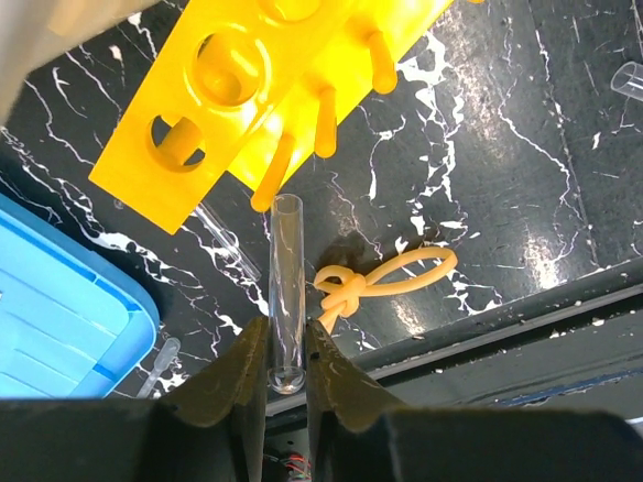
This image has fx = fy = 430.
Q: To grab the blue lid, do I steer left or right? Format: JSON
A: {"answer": "left"}
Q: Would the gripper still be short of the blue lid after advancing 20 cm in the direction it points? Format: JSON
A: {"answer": false}
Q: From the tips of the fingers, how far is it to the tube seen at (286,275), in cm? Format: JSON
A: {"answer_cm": 1.7}
